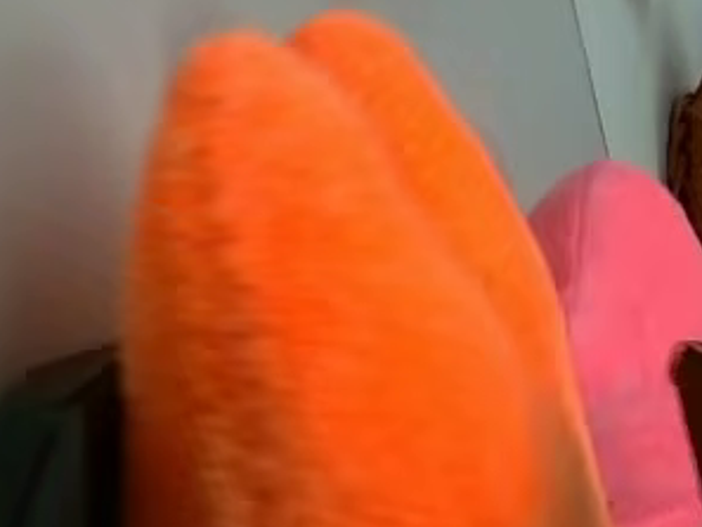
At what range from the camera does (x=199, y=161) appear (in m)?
0.080

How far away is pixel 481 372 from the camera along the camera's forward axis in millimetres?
83

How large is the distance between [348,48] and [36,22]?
0.112ft

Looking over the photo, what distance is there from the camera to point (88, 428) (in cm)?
7.7

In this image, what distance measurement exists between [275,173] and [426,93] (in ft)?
0.122

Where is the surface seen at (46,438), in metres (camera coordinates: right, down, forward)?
(-0.024, 0.014, 0.072)

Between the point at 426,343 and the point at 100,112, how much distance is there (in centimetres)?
5.1

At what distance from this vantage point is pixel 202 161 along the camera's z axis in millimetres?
80

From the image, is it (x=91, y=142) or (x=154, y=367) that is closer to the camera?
(x=154, y=367)

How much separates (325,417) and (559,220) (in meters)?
0.140

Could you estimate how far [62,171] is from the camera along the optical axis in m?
0.099

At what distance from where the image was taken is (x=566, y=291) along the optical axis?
0.187 meters

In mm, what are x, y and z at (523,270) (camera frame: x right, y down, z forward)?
(20, 1, 111)

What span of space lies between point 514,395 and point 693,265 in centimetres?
14.7

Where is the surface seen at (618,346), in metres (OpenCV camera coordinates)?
(0.053, 0.016, 0.184)

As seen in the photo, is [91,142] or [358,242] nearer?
[358,242]

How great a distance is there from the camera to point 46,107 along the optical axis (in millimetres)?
99

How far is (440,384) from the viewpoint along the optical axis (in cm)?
7.9

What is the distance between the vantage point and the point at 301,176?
8.0cm

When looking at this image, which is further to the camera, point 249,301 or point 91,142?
point 91,142
